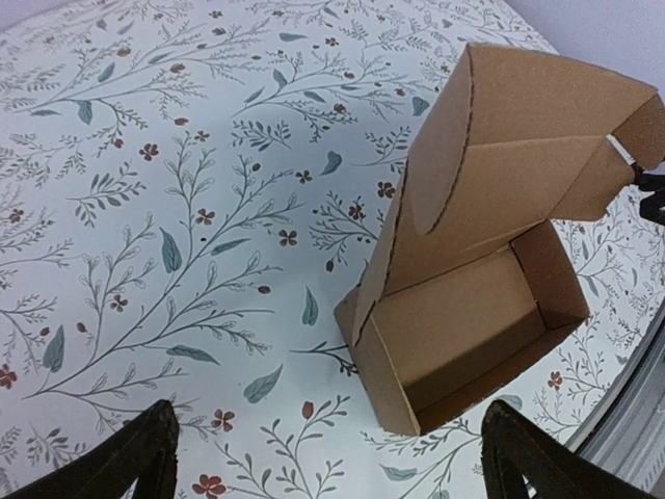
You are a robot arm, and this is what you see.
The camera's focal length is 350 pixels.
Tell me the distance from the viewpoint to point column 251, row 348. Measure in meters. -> 0.218 m
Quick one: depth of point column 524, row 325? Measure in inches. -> 10.5 in
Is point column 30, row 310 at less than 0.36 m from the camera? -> yep
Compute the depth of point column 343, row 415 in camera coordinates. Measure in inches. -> 8.4 in
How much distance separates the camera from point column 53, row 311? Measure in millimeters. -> 193 mm
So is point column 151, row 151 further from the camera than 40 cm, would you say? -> nope
